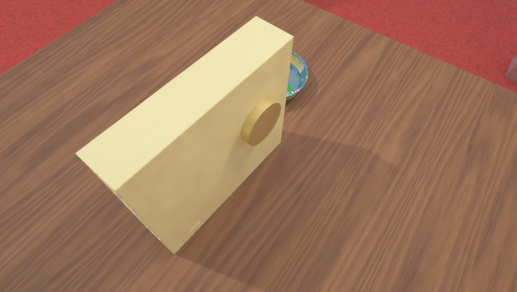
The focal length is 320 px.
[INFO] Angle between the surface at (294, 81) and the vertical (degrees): 90
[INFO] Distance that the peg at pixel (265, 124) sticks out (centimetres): 0.9
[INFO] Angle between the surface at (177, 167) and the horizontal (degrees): 90
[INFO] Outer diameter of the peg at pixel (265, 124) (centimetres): 4.5
